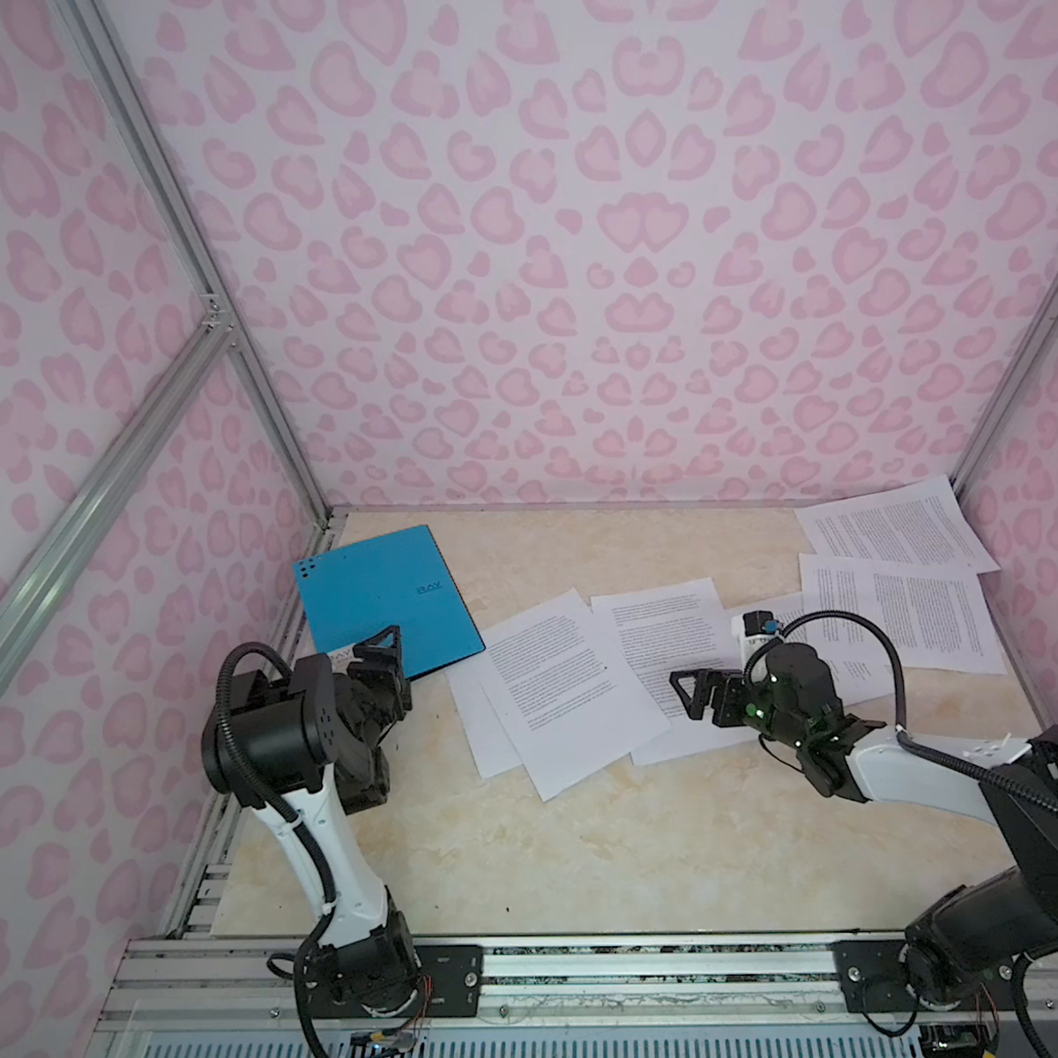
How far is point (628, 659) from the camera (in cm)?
101.8
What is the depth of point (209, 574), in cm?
94.8
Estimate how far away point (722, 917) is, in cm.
79.7
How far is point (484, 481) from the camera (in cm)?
122.6
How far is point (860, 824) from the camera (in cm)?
86.7
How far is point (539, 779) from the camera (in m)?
0.90
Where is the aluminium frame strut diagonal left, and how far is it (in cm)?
(156, 417), 78.7 cm
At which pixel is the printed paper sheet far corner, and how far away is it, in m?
(851, 526), 1.206 m
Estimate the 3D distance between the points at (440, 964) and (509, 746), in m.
0.27
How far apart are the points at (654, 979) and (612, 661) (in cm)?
42.0
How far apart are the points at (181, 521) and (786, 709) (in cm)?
81.3
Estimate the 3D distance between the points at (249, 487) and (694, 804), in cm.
83.5
